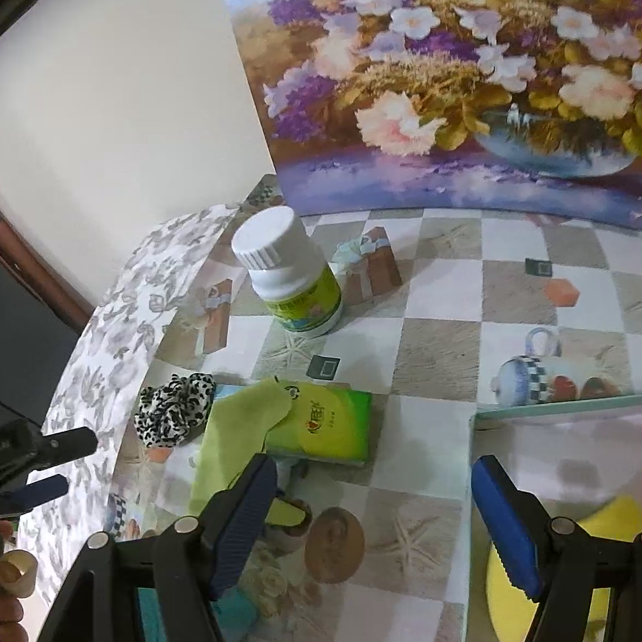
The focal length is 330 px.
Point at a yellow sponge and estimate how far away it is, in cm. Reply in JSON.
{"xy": [622, 518], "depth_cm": 13.2}
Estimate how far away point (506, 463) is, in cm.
19.4
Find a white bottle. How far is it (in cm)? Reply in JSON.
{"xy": [291, 275], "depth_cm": 22.1}
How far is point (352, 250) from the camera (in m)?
0.33
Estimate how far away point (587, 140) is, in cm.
21.4
